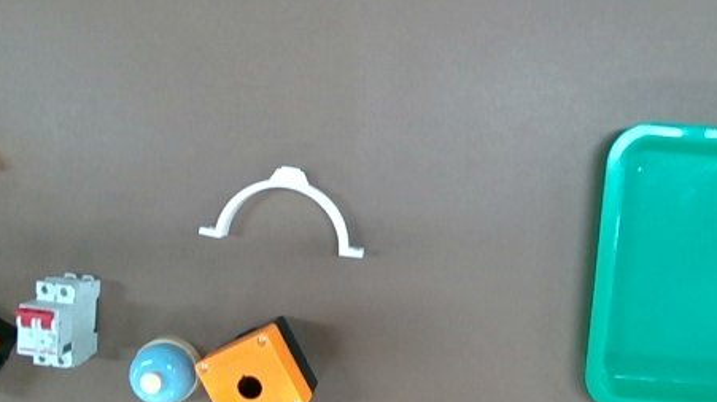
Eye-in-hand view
The width across the breaker @ column 56, row 323 works out to 6.7 centimetres.
